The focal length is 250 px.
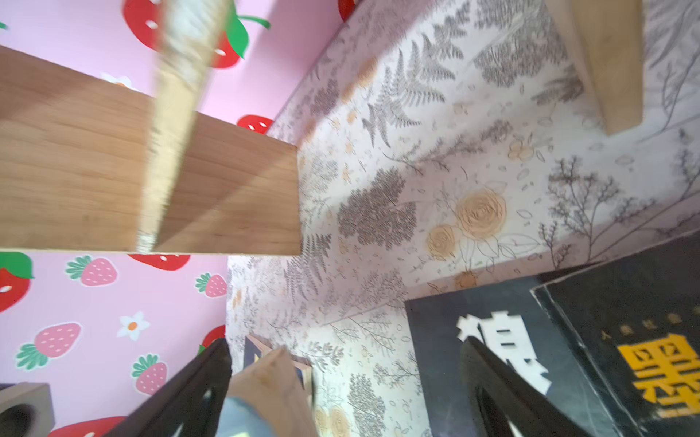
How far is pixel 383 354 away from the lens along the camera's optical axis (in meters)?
0.265

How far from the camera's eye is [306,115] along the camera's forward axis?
0.463 metres

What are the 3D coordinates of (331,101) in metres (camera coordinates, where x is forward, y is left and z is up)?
(0.400, 0.023, 0.172)

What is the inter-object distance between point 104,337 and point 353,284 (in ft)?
2.222

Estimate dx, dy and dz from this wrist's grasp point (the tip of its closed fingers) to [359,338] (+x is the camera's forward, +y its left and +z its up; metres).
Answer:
(0.199, -0.016, -0.088)

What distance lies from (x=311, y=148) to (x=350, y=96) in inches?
4.41

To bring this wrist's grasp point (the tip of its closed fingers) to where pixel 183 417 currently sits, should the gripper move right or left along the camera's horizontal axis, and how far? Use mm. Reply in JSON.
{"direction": "left", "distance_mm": 47}

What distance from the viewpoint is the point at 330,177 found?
37.7 centimetres

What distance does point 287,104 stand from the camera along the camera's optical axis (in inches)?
21.30

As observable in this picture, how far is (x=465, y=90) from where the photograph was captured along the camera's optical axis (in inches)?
8.89

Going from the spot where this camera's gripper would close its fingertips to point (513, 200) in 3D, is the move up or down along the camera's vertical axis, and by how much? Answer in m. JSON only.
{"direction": "up", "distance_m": 0.060}

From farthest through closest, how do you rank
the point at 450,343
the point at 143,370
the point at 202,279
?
the point at 202,279 > the point at 143,370 > the point at 450,343

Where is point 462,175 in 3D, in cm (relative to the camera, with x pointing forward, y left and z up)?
(21.9, -10.4, 3.3)

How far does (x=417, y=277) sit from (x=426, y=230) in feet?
0.146

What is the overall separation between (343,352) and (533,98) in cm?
31.0

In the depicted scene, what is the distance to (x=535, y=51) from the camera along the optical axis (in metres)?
0.186

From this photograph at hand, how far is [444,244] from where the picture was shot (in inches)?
8.81

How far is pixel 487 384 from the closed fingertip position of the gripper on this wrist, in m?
0.048

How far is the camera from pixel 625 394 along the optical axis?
0.380 feet

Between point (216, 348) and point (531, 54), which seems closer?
point (216, 348)

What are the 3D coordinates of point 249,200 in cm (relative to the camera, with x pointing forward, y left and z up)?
(37.8, 14.9, 2.0)

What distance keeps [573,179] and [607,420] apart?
12.8 cm

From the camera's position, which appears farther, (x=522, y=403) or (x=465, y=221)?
(x=465, y=221)

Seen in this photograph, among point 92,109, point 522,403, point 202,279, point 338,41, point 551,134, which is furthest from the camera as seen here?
point 202,279

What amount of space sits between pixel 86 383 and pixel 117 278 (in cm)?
21.7

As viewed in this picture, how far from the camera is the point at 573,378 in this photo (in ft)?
0.460

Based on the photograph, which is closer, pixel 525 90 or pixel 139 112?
pixel 525 90
